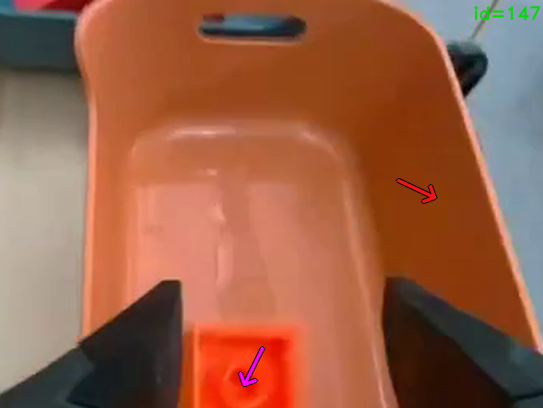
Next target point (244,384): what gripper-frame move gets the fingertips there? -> Left 5 mm, down 63 mm, forward 55 mm.
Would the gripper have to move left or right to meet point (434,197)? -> Right.
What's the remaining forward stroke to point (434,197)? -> 101 mm.
